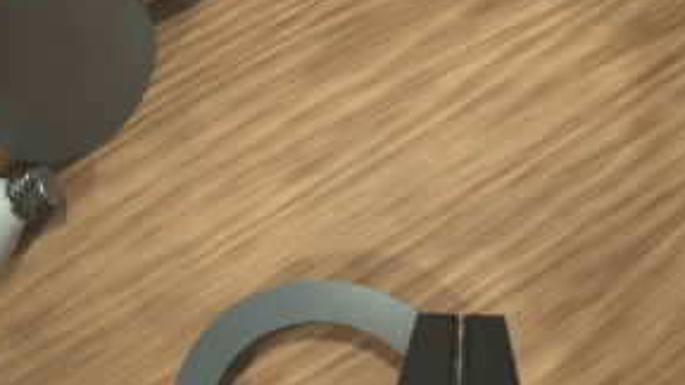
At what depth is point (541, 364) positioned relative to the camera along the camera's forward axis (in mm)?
204

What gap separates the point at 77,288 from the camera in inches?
8.78

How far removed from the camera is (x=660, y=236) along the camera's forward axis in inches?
8.32

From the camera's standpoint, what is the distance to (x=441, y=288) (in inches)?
8.41

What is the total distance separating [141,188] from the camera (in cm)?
23.1

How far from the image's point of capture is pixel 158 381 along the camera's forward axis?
212 mm

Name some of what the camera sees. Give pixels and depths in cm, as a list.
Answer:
- mug (34, 3): 15.6 cm

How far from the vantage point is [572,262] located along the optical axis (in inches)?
8.35

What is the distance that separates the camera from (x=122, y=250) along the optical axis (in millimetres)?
225
